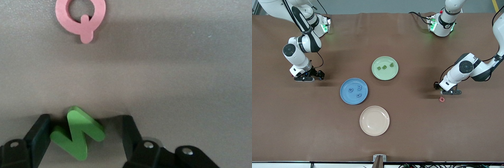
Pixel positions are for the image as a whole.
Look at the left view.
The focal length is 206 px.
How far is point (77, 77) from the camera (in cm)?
14.9
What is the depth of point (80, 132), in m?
0.15
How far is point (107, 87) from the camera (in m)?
0.15
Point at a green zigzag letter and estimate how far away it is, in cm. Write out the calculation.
Position in the image: (77, 134)
Endpoints: (65, 151), (91, 117)
Apparent size = √((91 − 65)² + (151 − 117)²) = 43 px
Actual size ≈ 3.1 cm
Depth = focal length × actual size / apparent size = 206 × 3.1 / 43 = 14.9 cm
